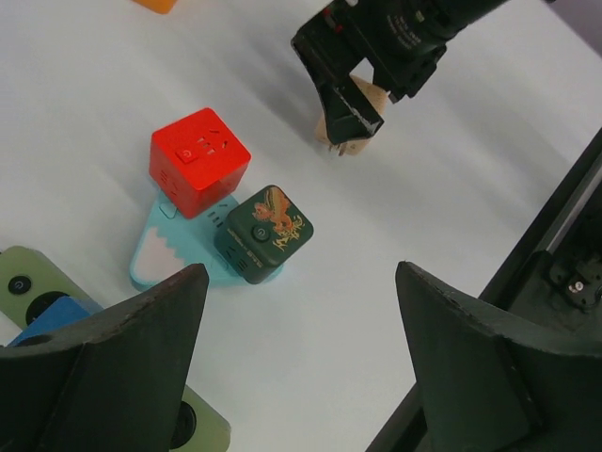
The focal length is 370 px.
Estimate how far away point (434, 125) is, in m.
0.459
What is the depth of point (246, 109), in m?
0.410
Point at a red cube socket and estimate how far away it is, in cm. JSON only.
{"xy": [199, 162], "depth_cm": 28.9}
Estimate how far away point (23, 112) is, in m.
0.359
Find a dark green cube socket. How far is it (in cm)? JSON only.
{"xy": [264, 231], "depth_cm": 28.5}
